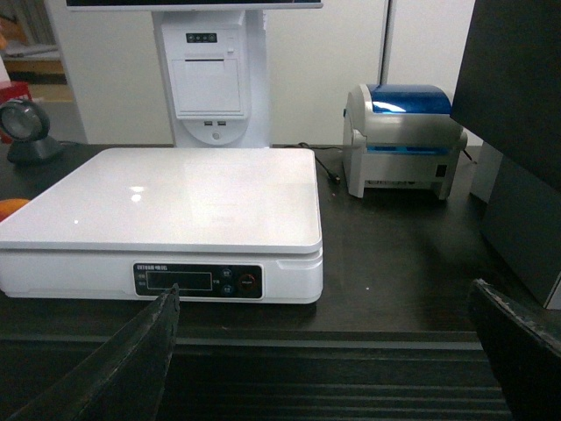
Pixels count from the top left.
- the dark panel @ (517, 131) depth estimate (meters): 0.34
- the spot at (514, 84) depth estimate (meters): 0.35
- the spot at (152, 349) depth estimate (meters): 0.08
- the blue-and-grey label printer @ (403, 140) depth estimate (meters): 0.56
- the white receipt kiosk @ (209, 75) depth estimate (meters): 0.57
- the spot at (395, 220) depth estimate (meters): 0.56
